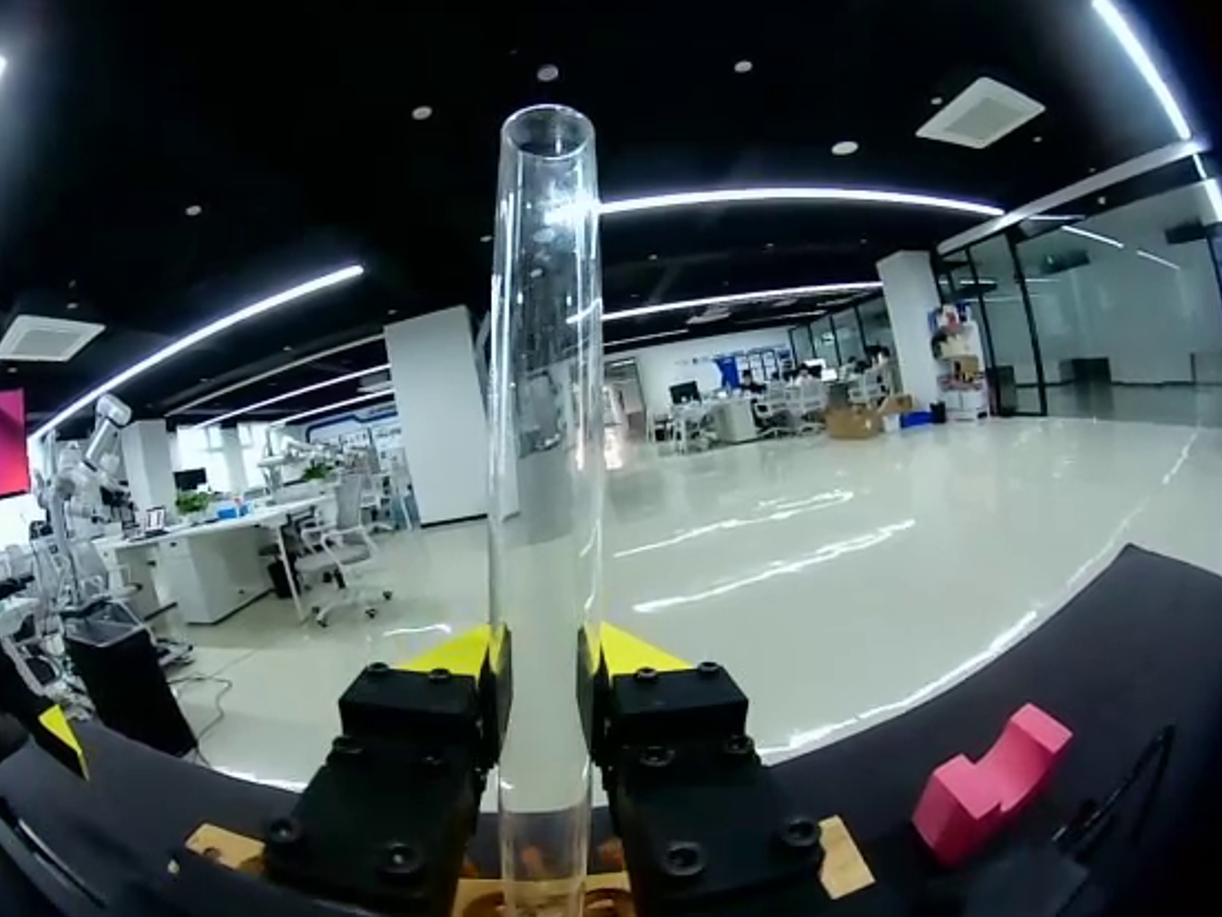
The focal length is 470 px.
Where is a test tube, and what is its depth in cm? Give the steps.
Pixel: (545, 375)
Opposite edges: (490, 527), (598, 527)
Apparent size = 598 - 490 = 108 px
Actual size: about 2.1 cm
Depth = focal length * actual size / apparent size = 470 * 2.1 / 108 = 9.1 cm
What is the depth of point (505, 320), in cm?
9.1
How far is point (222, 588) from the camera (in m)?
2.885
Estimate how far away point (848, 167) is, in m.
2.875
